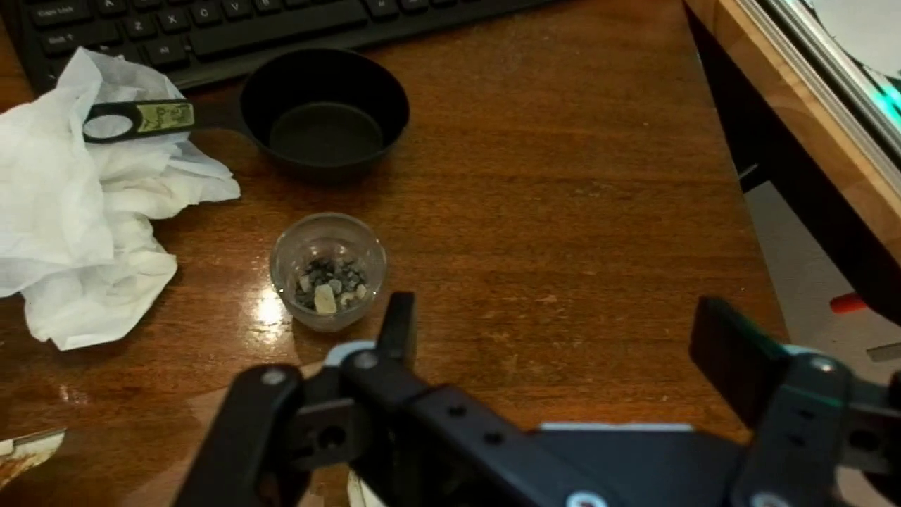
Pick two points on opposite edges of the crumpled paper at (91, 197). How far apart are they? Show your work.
True size ≈ 11.0 cm
Edges: (15, 107), (166, 284)
Size in pixels = √((166 - 15)² + (284 - 107)²) = 233 px
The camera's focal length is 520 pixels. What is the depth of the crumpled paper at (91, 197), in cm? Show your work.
Depth = focal length × true size / size in pixels = 520 × 11.0 / 233 = 24.5 cm
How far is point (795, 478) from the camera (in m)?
0.074
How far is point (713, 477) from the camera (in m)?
0.085
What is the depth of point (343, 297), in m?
0.258
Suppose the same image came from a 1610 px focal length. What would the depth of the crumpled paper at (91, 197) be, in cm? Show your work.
Depth = focal length × true size / size in pixels = 1610 × 11.0 / 233 = 76.0 cm
